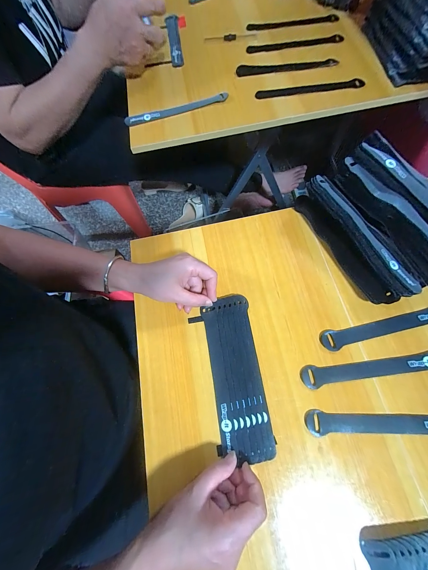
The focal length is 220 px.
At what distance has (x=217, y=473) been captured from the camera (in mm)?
235

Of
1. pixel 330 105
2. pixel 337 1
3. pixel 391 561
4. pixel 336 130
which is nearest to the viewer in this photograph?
pixel 391 561

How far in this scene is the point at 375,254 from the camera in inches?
12.11

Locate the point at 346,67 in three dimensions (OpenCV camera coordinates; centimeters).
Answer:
(28.8, -47.3, 49.3)

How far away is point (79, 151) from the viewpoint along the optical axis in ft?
1.955

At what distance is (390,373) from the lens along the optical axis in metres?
0.293

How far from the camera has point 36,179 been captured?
0.671 meters

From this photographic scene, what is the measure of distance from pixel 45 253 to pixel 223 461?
0.335 metres

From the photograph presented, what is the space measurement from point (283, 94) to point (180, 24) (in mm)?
387

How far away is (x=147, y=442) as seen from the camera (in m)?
0.269

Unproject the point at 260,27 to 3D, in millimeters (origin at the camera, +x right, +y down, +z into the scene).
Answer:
(112, -626, 551)

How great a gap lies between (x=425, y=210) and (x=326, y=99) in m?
0.331

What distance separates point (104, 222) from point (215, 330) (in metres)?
0.969

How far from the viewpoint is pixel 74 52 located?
1.347 ft

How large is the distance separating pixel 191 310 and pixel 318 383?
0.194m

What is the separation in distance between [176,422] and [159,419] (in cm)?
2.2

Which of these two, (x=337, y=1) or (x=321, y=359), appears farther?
(x=337, y=1)

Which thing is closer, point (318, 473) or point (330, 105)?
point (318, 473)

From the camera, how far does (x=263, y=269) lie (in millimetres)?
346

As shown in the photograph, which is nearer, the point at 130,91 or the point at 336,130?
the point at 130,91

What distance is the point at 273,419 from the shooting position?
0.274 metres

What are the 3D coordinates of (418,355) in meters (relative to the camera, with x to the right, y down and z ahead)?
(0.274, 0.096, 0.300)

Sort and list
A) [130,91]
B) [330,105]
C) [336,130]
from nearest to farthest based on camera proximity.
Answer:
[330,105], [130,91], [336,130]
